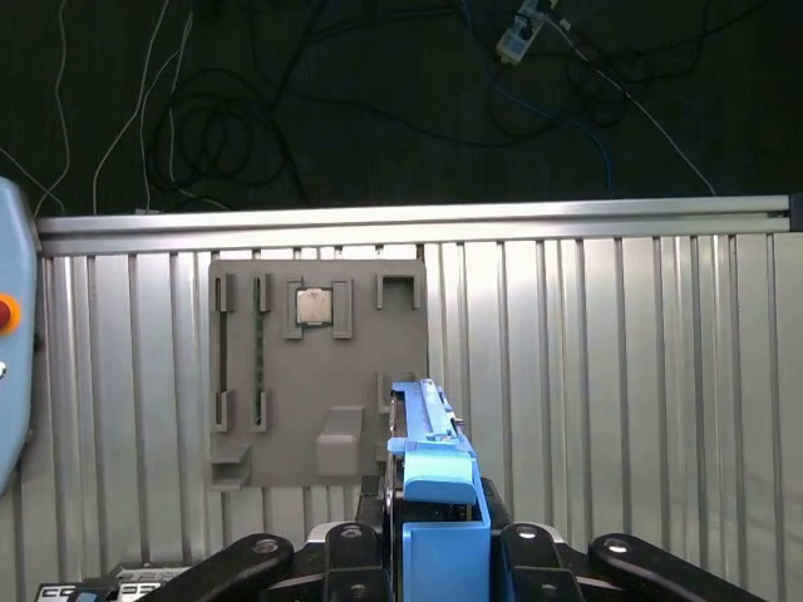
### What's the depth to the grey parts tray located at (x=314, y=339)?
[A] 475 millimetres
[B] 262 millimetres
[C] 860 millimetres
A

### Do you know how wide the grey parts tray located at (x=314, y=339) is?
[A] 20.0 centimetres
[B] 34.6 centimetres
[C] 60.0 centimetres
A

